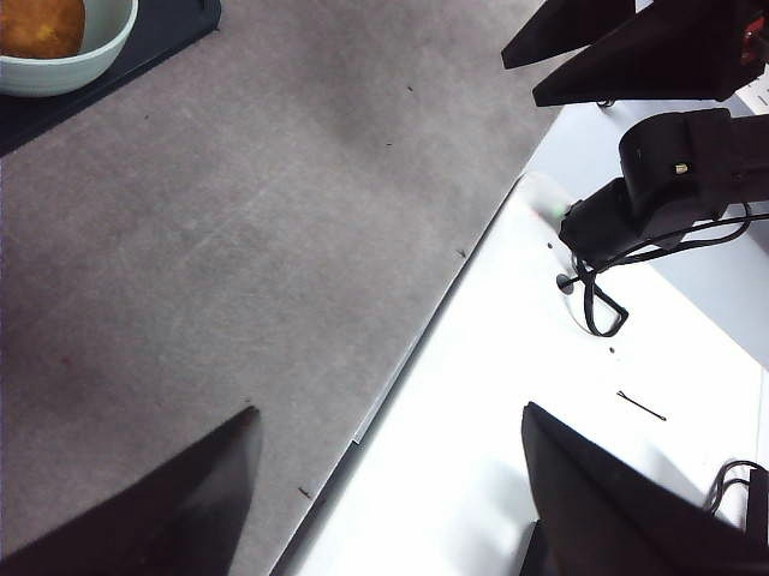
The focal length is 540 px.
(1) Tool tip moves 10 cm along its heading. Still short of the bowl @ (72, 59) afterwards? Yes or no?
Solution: Yes
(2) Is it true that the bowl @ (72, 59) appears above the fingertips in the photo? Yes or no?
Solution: Yes.
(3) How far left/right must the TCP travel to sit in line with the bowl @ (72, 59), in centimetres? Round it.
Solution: Roughly 17 cm to the left.
